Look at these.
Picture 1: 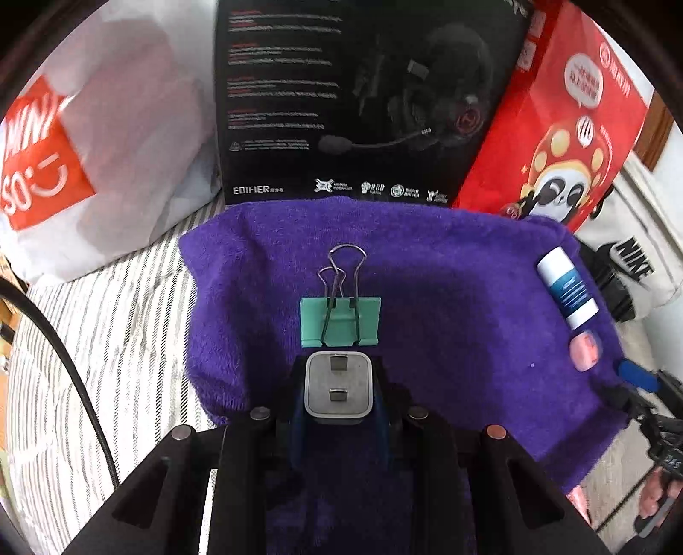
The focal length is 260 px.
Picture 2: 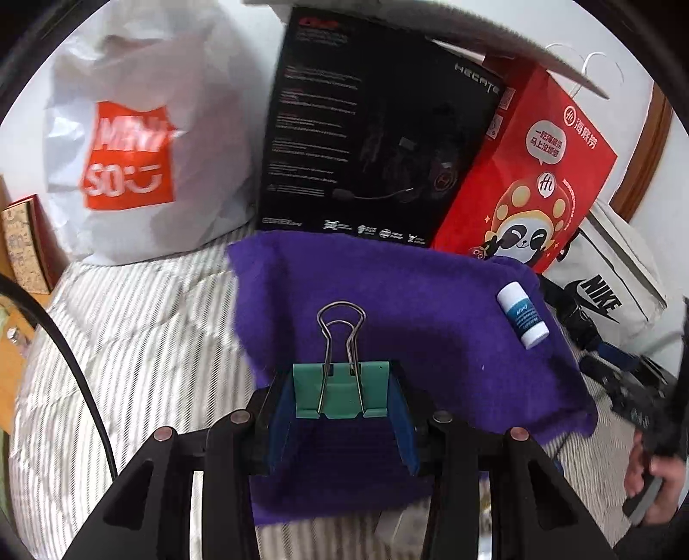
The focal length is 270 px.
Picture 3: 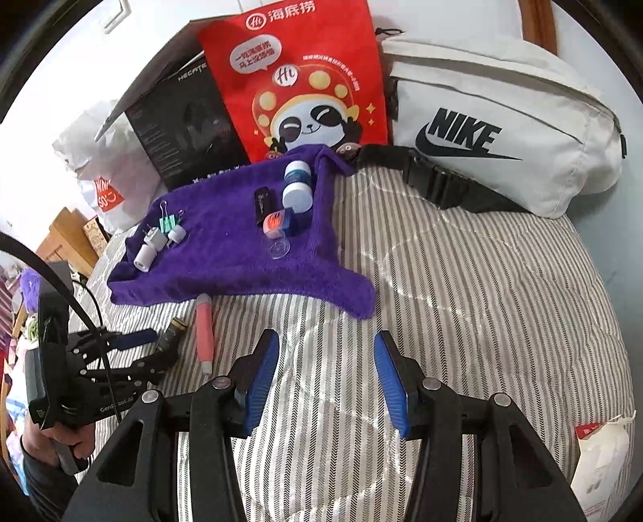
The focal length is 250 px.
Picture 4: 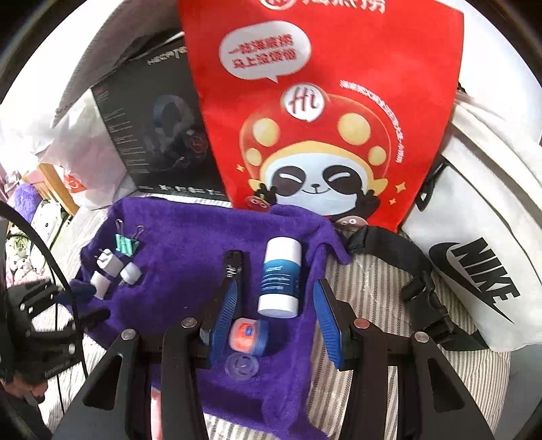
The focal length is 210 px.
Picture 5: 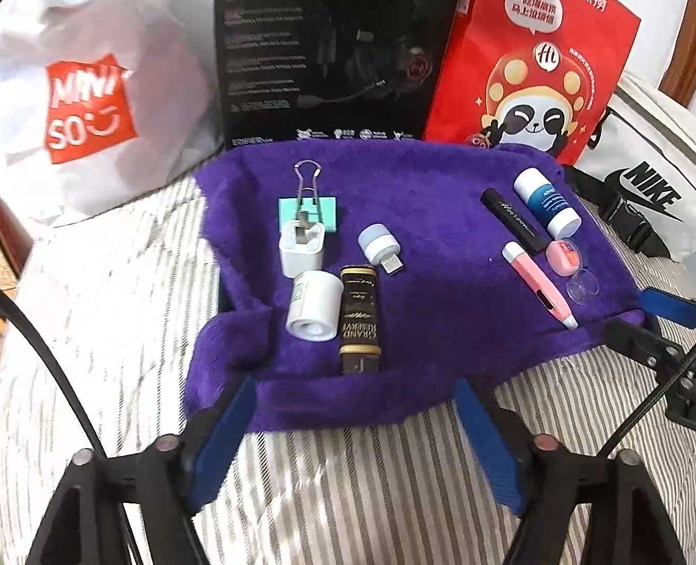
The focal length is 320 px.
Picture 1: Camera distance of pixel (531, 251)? 0.203 m.
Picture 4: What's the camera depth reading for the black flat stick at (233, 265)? That's 0.221 m.
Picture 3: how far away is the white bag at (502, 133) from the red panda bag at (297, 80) 0.263 m
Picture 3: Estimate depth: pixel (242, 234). Maybe 0.294 m.
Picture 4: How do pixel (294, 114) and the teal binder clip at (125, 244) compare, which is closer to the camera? It looks like pixel (294, 114) is nearer.
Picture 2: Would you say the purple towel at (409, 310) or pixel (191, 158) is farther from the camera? The purple towel at (409, 310) is the farther one.
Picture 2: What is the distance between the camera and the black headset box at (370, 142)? Approximately 0.208 m.
